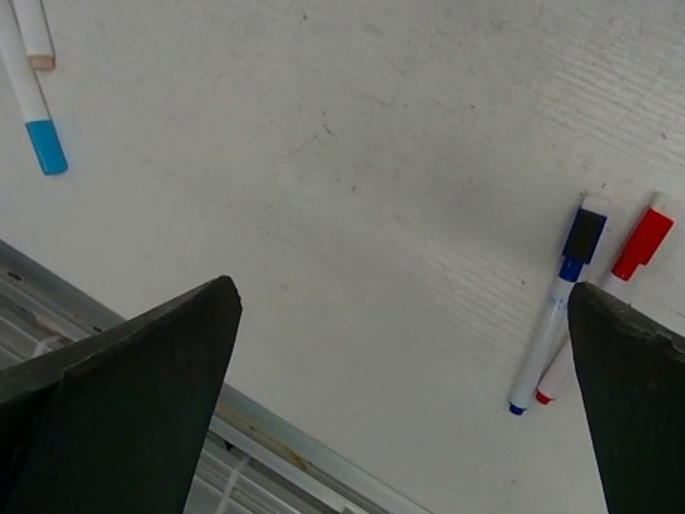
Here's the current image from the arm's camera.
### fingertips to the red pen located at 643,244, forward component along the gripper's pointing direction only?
~75 mm

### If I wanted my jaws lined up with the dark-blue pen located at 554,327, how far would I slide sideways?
right by 67 mm

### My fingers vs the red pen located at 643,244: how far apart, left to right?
right by 101 mm

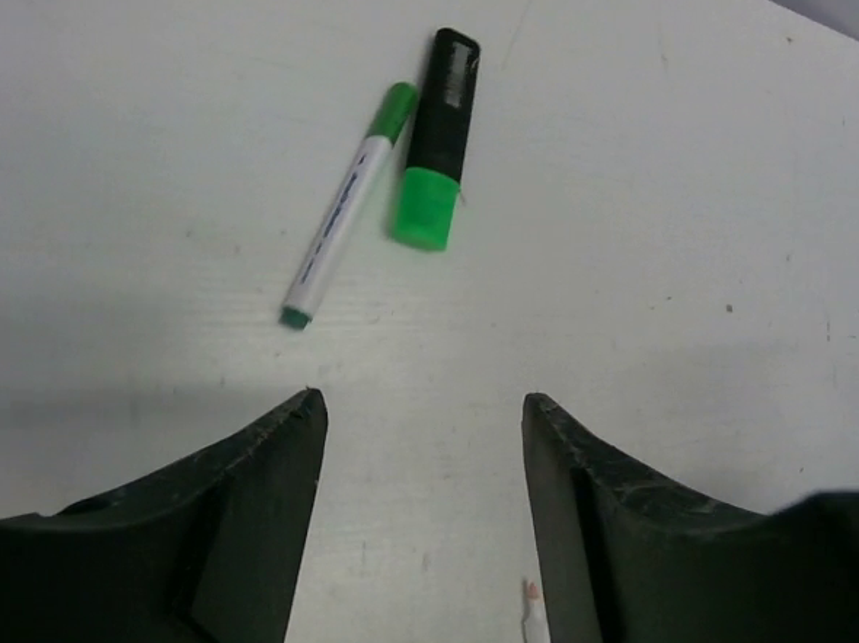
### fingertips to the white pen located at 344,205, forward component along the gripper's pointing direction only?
~125 mm

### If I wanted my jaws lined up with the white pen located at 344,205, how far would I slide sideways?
left by 39 mm

